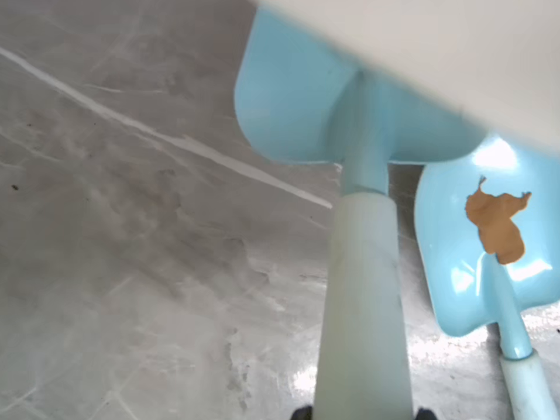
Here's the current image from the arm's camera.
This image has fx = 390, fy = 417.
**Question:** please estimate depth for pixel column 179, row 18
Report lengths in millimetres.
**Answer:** 181 millimetres

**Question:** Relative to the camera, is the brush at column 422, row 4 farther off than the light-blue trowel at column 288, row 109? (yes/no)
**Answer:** no

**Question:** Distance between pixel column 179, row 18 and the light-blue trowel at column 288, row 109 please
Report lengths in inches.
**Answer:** 3.7 inches

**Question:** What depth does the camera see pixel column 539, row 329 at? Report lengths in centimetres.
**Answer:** 16.9 centimetres

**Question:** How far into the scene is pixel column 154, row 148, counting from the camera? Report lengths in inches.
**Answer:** 7.4 inches

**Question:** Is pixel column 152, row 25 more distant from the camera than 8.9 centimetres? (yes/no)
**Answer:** yes

